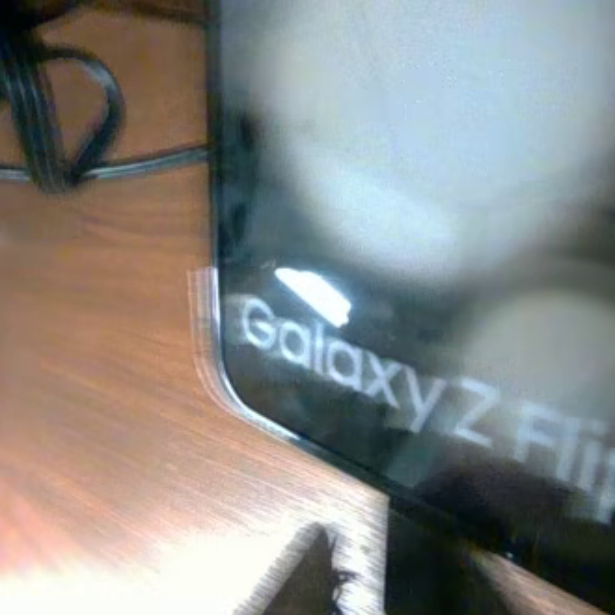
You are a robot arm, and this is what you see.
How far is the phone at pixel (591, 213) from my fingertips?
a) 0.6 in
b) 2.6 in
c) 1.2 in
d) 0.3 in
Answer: b)
